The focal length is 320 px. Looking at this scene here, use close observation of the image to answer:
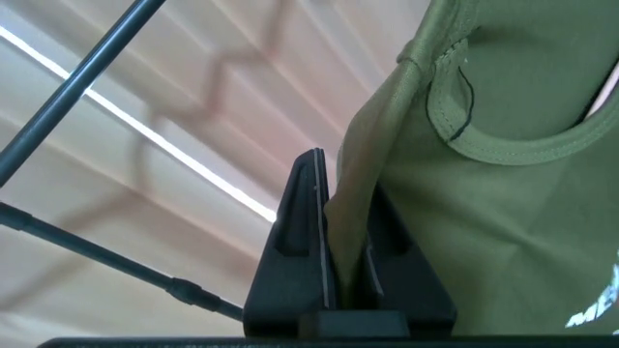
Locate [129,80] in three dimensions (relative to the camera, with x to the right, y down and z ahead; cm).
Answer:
(-28.9, -14.9, 51.1)

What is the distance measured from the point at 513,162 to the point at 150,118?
0.522m

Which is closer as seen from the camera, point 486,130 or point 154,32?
point 486,130

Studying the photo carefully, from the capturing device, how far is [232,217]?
70.5cm

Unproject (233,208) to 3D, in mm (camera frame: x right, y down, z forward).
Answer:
(-158, 78, 686)

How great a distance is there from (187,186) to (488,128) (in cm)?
57.7

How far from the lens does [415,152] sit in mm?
140

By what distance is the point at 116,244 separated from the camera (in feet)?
1.916

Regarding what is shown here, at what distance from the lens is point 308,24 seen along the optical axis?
638mm

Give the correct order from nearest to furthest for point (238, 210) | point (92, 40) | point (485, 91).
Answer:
1. point (485, 91)
2. point (92, 40)
3. point (238, 210)

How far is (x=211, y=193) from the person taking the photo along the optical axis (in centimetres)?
64.9

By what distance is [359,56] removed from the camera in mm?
718

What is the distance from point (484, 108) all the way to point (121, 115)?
0.532 meters

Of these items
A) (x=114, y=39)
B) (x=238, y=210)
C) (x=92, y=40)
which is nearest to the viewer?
(x=114, y=39)

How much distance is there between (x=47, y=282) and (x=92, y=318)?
4.28 inches

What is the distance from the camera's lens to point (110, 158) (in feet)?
1.822

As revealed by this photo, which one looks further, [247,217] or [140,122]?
[247,217]

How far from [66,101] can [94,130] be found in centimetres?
19.1

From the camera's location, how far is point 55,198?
0.520 meters

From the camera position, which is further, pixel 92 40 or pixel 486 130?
pixel 92 40

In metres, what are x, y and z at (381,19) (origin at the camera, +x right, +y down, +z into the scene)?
(0.171, -0.346, 0.713)

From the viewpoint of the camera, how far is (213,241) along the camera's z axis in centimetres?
73.9

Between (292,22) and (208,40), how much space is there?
172 millimetres
